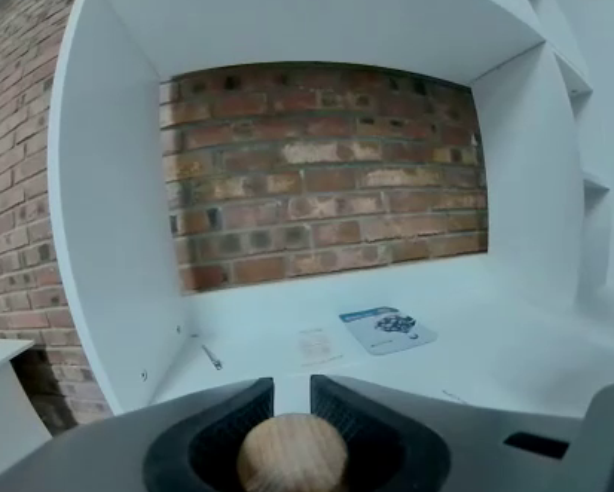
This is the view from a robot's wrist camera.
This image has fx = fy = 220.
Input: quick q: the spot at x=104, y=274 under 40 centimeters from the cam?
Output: yep
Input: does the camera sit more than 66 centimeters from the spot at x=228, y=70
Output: nope
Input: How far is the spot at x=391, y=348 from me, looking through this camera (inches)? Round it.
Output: around 11 inches
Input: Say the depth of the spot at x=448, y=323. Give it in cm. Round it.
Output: around 34 centimeters
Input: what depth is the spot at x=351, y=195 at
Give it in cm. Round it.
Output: around 49 centimeters
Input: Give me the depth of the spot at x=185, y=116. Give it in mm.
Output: around 406 millimeters
